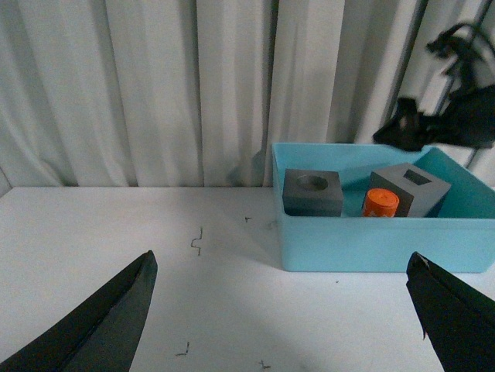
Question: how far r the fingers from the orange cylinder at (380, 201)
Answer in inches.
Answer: 15.6 inches.

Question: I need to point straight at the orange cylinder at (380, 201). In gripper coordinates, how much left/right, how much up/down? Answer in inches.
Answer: Right 7.4 inches, then down 6.7 inches.

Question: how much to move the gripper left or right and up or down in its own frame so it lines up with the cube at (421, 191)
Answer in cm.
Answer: Right 25.6 centimeters, then down 16.4 centimeters.

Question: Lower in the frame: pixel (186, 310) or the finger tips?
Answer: Pixel (186, 310).

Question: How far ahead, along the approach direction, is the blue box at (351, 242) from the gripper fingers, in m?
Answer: 0.236 meters.

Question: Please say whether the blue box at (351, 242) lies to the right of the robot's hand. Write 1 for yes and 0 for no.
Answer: 1

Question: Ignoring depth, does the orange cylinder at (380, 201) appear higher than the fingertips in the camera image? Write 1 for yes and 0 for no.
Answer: 1.

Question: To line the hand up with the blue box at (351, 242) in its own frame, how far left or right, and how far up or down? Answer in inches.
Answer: Right 5.0 inches, then down 7.5 inches.

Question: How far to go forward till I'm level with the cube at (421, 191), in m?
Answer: 0.323 meters.

